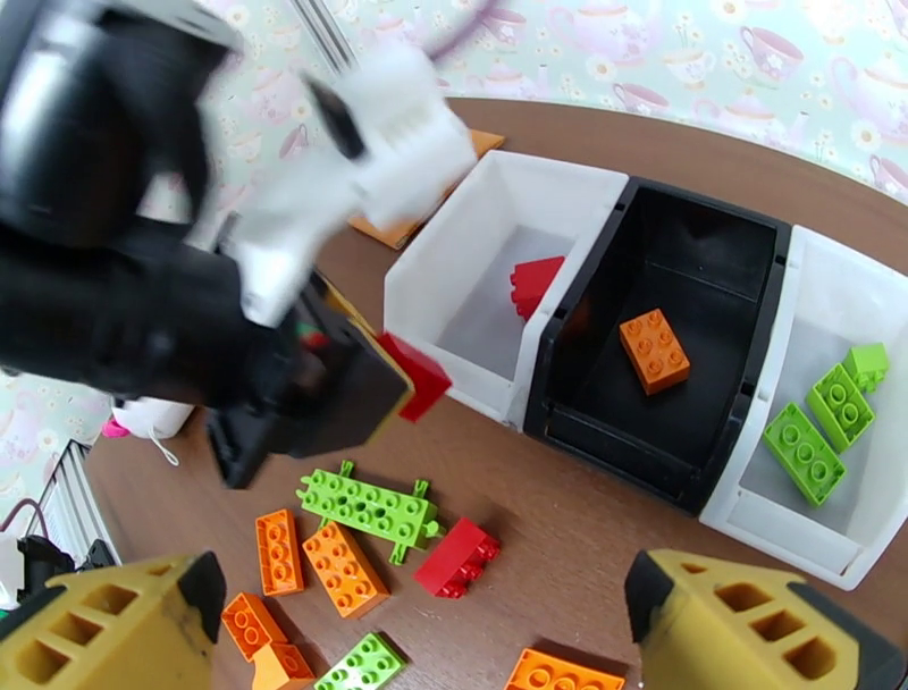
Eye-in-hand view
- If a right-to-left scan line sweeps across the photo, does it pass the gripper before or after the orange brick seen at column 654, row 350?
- after
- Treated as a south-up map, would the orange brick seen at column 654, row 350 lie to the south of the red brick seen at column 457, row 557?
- yes
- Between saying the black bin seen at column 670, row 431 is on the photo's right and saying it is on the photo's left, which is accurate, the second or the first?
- the first
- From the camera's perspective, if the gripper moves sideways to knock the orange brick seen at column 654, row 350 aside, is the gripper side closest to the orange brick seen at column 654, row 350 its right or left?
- right
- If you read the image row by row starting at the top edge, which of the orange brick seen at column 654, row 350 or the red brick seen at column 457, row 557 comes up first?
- the orange brick
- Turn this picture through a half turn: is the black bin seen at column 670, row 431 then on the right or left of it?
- left
